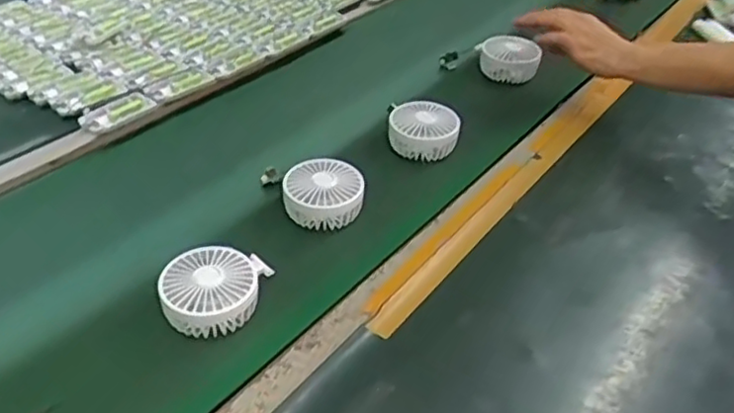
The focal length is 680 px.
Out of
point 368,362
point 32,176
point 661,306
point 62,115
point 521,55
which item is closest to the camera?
point 368,362

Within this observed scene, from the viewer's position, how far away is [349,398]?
22.60 inches

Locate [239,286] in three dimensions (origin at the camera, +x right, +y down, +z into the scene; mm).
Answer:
(-117, 73, 623)

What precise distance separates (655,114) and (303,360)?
0.620 meters

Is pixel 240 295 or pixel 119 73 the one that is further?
pixel 119 73

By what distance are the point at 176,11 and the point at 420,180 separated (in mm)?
546

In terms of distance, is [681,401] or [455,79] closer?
[681,401]

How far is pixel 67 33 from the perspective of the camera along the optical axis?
1.056 m

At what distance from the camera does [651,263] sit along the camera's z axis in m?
0.724

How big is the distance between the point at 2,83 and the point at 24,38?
0.147 metres

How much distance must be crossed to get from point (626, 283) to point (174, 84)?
649 millimetres

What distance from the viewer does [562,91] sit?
1027 mm

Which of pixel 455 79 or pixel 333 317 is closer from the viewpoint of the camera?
pixel 333 317

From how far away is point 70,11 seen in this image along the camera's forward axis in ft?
3.809

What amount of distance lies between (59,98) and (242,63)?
259mm

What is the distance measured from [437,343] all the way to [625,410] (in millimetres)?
173

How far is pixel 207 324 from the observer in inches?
23.78

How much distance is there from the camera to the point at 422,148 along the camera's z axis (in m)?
0.846

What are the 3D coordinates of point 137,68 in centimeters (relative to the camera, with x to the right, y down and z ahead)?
(-33.5, -20.1, 98.5)

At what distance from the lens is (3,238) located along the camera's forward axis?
0.768 metres

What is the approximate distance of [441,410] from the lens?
0.582 metres

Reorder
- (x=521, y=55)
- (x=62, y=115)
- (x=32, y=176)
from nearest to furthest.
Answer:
(x=32, y=176) → (x=62, y=115) → (x=521, y=55)

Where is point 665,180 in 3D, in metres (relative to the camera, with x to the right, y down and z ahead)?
(0.381, -0.033, 0.864)
